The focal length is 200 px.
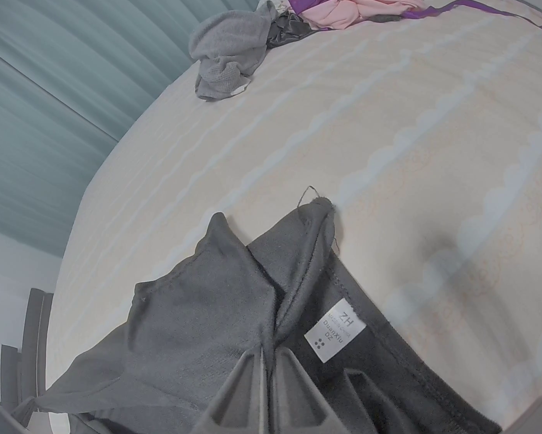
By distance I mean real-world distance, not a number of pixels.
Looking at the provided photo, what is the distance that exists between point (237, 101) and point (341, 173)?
235 millimetres

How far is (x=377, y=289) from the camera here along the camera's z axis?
0.097 m

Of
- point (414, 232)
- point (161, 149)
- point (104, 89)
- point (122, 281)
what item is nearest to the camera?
point (414, 232)

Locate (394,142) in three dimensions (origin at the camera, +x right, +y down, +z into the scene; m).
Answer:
(0.091, -0.057, 0.133)

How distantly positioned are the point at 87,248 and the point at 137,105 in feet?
4.039

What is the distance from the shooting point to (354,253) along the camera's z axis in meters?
0.113

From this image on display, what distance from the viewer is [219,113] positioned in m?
0.306

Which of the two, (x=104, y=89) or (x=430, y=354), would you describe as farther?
(x=104, y=89)

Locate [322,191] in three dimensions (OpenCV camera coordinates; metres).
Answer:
(0.038, -0.019, 0.144)

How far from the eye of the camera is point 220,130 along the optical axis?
27.0 centimetres

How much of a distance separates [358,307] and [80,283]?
0.582 meters

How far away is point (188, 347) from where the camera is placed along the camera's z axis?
12.1 centimetres

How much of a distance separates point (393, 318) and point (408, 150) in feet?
0.367

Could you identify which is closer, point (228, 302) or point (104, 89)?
point (228, 302)

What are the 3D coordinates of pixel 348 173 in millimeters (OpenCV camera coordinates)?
(56, -32, 141)

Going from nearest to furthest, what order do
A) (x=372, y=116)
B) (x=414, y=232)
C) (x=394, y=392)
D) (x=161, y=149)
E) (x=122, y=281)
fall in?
(x=394, y=392) → (x=414, y=232) → (x=372, y=116) → (x=122, y=281) → (x=161, y=149)

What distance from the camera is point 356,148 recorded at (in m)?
0.147

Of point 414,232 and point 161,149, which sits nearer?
point 414,232

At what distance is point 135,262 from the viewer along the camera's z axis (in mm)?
231

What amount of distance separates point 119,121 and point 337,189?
5.507 feet

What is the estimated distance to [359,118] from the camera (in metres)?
0.160

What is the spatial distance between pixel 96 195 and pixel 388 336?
38.13 inches

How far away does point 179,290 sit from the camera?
0.499 feet
